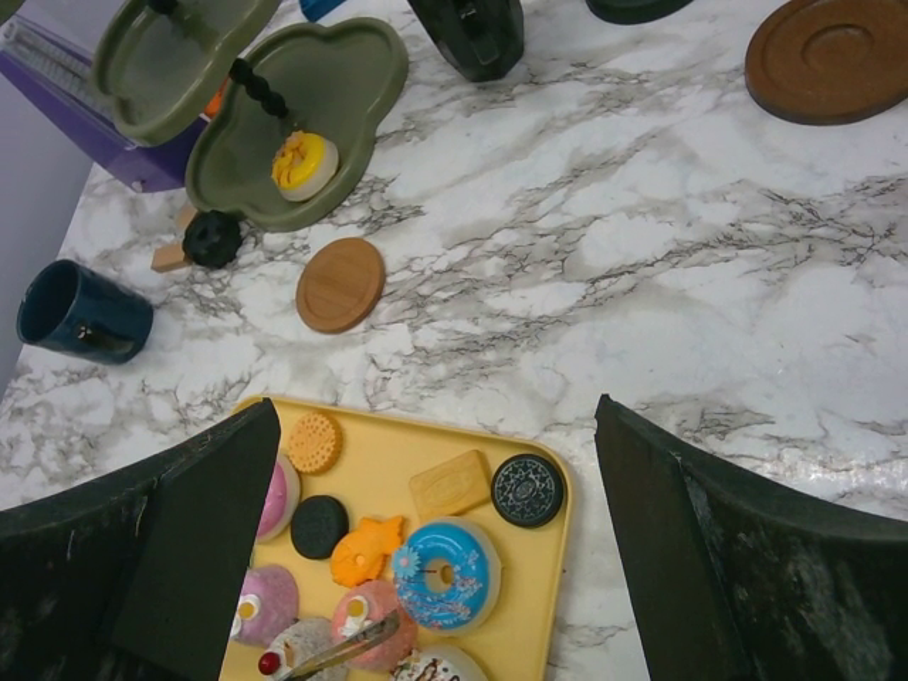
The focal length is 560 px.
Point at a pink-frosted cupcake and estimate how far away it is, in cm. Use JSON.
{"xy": [270, 596], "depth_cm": 39.0}
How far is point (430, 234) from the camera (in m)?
0.471
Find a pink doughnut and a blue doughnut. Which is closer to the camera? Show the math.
Pink doughnut: at (281, 500), depth: about 41.2 cm
Blue doughnut: at (451, 542), depth: about 34.1 cm
Depths: 34.1 < 41.2
Answer: blue doughnut
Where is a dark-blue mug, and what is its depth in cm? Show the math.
Position in the image: (77, 312)
Edges: (75, 355), (96, 274)
Size in the image = sqrt((96 - 75)^2 + (355 - 274)^2) = 84 px
Actual size: about 8.1 cm
Distance = focal length * actual size / size in the image = 560 * 8.1 / 84 = 54.0 cm
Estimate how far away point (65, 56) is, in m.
0.549
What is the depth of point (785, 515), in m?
0.073
